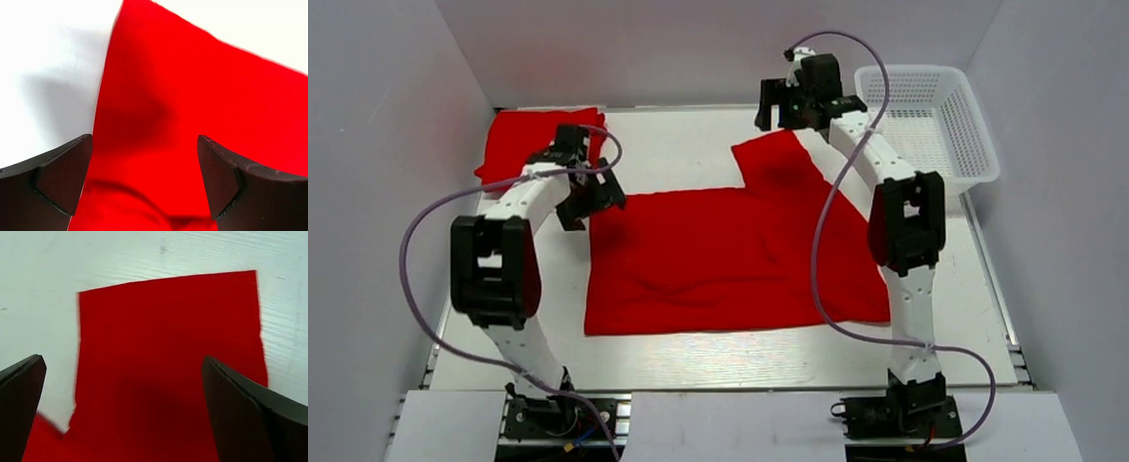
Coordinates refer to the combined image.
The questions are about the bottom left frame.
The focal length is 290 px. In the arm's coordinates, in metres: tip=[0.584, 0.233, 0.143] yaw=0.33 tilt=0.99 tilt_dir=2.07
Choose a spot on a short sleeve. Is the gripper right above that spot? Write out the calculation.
Short sleeve: at (172, 341)
Spot straight below the gripper: (158, 360)
Offset right in the picture ≈ 0.012 m
Offset up in the picture ≈ 0.016 m
Picture right, in the arm's axes = (cos(yaw), sin(yaw)) = (cos(0.33), sin(0.33)) = (0.946, 0.324)
Picture up, in the arm's axes = (-sin(yaw), cos(yaw)) = (-0.324, 0.946)
Move = offset right × picture right + offset up × picture up = 0.012 × (0.946, 0.324) + 0.016 × (-0.324, 0.946) = (0.006, 0.019) m
Target = tip + move = (0.584, 0.233) + (0.006, 0.019) = (0.590, 0.252) m
Distance to move = √(0.006² + 0.019²) = 0.01992 m
Lined up (within 0.02 m)? 0.01992 < 0.02, so yes
